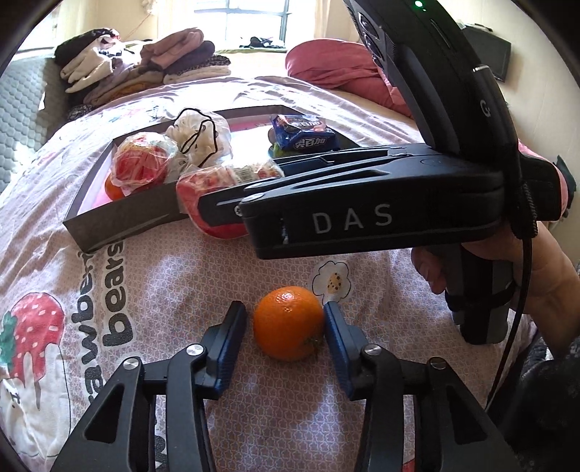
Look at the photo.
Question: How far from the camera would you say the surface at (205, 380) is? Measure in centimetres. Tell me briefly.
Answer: 6.5 cm or so.

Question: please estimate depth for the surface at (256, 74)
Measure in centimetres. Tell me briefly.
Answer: Roughly 88.4 cm.

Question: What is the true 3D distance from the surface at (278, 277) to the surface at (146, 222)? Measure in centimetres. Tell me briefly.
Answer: Just about 12.0 cm.

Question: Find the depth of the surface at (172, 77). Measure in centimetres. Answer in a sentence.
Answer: That's 79.8 cm.

